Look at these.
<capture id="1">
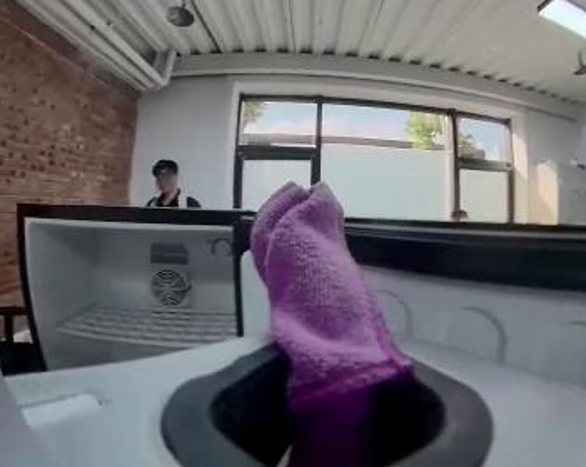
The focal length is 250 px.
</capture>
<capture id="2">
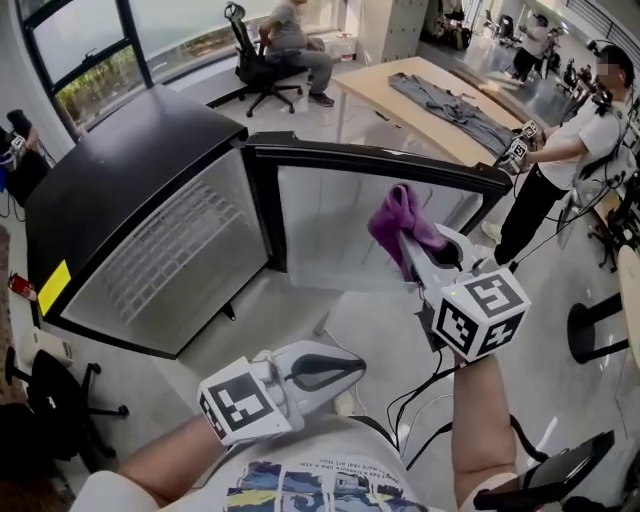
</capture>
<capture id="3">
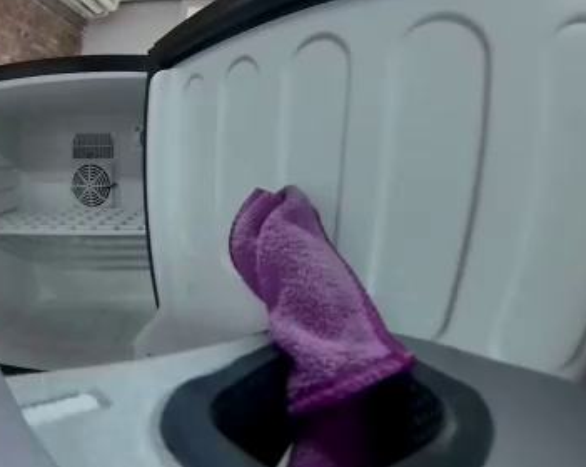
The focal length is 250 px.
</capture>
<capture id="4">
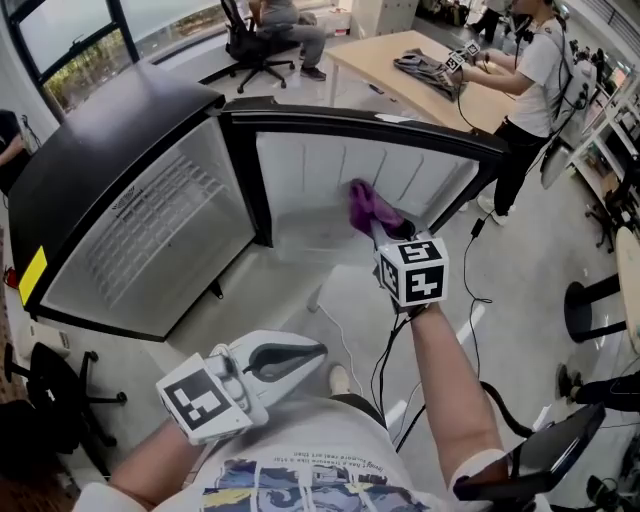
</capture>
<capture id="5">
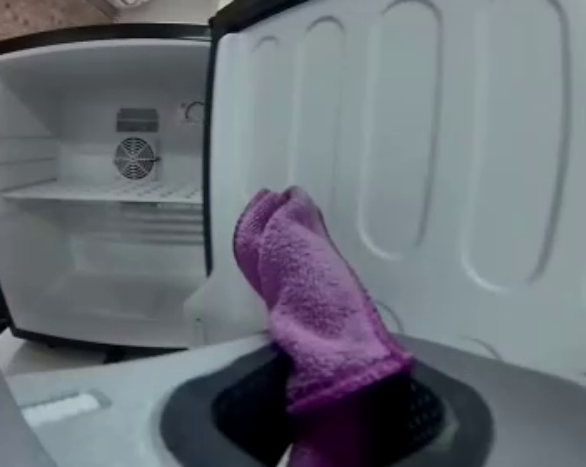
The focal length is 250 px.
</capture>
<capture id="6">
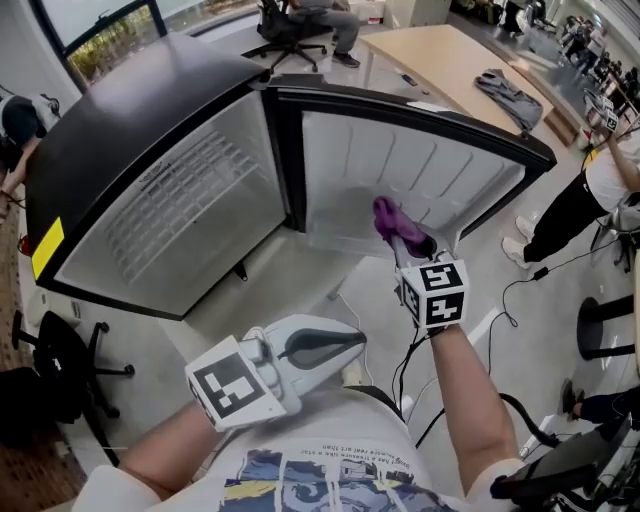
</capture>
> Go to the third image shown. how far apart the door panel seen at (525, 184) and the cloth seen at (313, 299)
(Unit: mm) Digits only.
88
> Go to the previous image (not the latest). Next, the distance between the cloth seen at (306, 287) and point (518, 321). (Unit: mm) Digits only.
100
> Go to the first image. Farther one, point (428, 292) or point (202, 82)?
point (202, 82)
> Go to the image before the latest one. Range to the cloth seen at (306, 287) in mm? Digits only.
92
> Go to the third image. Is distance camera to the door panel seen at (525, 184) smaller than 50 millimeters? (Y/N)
N
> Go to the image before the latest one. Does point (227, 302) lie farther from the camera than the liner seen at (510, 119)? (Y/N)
Y
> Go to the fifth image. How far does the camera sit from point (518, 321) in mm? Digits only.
88
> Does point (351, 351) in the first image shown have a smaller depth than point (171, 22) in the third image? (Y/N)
Y
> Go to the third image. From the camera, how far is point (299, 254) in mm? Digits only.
100
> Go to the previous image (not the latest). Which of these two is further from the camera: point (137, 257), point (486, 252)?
point (137, 257)
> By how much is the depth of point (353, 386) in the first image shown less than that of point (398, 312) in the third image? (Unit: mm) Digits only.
32
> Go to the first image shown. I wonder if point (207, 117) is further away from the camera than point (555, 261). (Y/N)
Y
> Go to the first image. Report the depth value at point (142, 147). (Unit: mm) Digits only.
2446
